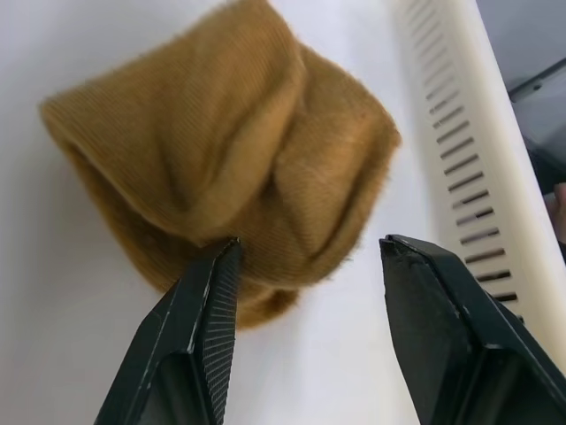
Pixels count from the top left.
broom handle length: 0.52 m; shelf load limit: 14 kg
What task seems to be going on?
Picking up a piece of fabric
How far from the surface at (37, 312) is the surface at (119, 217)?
38 mm.
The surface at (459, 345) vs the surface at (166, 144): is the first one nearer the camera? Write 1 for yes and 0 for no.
1
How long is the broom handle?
The broom handle is 0.52 m long.
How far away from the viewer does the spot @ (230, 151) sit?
94 mm.
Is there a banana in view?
No, there is no banana in view.
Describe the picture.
A black two-fingered gripper reaches toward a crumpled brown cloth lying on a white surface beside a slotted, cream-coloured edge.
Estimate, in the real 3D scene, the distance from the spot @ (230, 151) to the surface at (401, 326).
62 mm.
